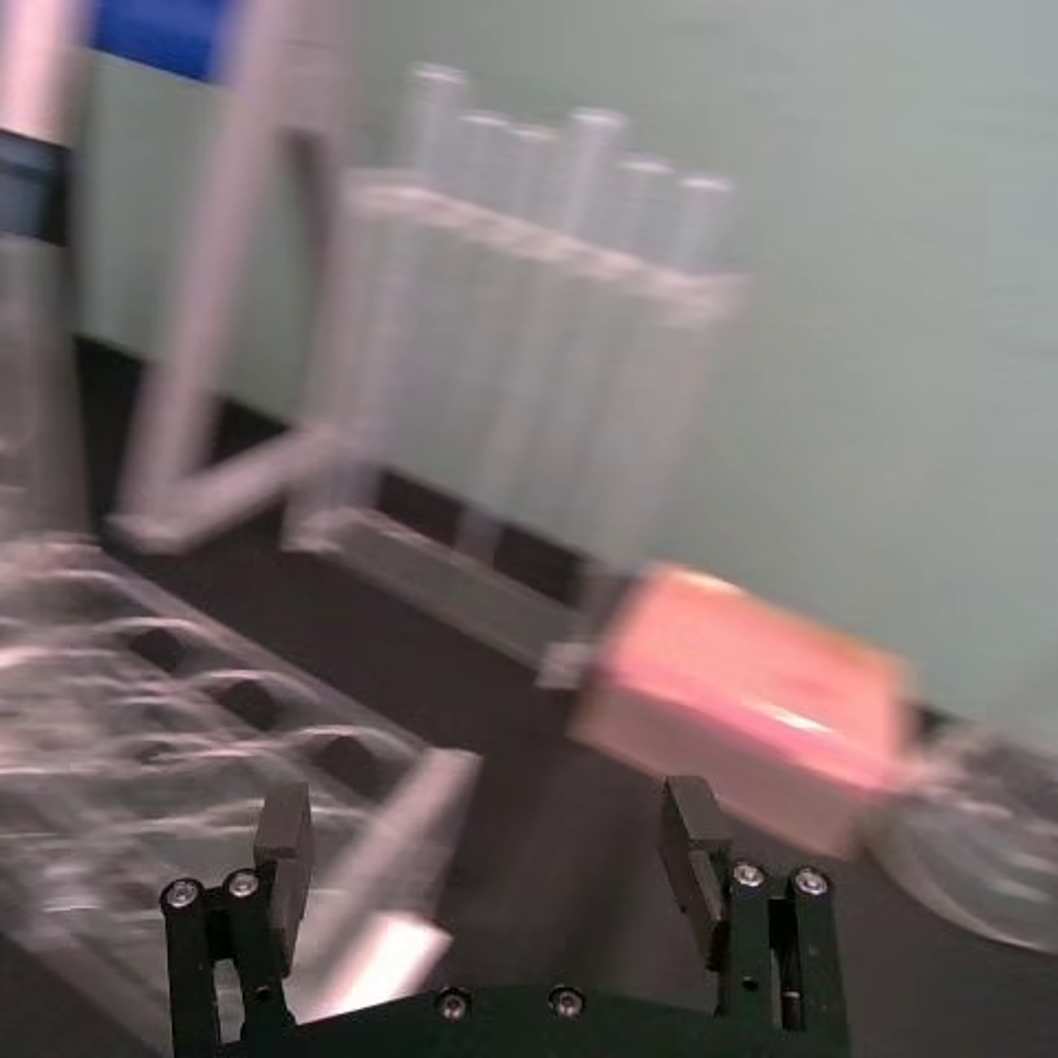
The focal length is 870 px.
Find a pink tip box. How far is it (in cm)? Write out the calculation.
Location: (724, 688)
Endpoints: (605, 644), (892, 772)
Size in pixels = √((892 - 605)² + (772 - 644)²) = 314 px
Physical size ≈ 12.1 cm
Depth = focal length × physical size / size in pixels = 870 × 12.1 / 314 = 33.5 cm
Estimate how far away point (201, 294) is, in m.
0.380
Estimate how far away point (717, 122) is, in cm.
65.4
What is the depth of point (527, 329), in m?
0.788
